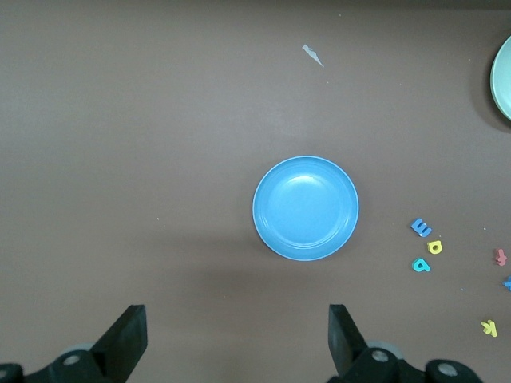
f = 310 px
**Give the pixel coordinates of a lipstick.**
No lipstick in this image.

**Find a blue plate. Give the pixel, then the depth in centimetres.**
<305, 207>, 59.2 centimetres

